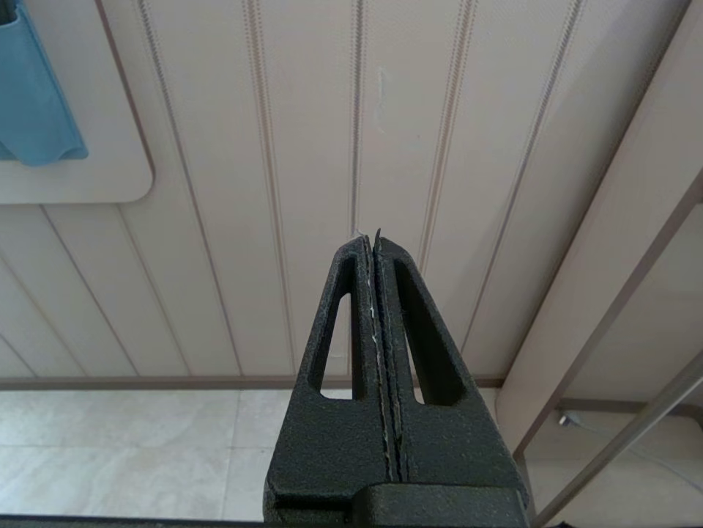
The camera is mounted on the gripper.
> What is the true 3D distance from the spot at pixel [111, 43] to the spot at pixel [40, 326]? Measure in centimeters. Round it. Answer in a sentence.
Measured in 3D, the distance from the spot at pixel [111, 43] to the spot at pixel [40, 326] is 64 centimeters.
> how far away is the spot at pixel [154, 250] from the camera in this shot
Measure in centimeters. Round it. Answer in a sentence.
The range from the camera to the spot at pixel [154, 250] is 80 centimeters.
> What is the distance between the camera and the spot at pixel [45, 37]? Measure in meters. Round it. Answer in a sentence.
The spot at pixel [45, 37] has a depth from the camera of 0.54 meters.
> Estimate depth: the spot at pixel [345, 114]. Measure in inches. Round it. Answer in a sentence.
The distance between the lens and the spot at pixel [345, 114] is 25 inches.
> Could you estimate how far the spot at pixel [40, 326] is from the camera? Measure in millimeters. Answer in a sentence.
The spot at pixel [40, 326] is at a depth of 934 millimeters.
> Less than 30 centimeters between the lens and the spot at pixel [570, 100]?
no
